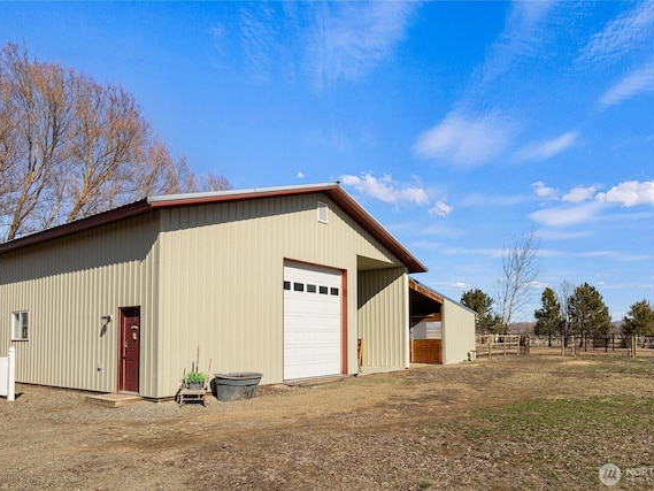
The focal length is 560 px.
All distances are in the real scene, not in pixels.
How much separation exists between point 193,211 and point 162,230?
1050mm

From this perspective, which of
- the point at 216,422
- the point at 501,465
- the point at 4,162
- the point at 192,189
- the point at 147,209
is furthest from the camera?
the point at 192,189

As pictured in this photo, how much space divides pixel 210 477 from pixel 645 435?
644 centimetres

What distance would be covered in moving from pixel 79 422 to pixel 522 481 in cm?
830

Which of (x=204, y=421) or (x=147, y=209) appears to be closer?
(x=204, y=421)

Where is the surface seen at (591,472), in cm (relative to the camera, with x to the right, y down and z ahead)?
(304, 260, 638)

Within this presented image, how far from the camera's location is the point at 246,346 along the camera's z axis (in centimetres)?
1488

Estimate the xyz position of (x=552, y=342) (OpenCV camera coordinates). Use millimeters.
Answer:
(19102, 8188, 47171)

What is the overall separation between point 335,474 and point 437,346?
1936 centimetres

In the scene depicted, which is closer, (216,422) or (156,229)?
(216,422)

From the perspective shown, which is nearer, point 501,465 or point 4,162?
point 501,465

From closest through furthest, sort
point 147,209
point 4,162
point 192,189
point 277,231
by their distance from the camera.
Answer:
point 147,209 < point 277,231 < point 4,162 < point 192,189

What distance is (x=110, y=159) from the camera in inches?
1076

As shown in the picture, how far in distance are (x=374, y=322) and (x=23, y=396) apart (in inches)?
519

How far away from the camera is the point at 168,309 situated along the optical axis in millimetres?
12831

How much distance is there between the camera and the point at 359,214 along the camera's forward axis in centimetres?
1944

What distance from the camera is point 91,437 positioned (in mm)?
9083

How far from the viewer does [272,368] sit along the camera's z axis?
15638 mm

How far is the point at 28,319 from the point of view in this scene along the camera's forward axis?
56.5ft

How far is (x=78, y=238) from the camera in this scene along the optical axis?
1536cm

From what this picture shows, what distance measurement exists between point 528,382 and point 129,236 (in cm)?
1196

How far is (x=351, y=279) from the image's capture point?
1933cm

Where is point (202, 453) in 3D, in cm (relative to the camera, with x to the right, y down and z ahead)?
(-169, 283, 765)
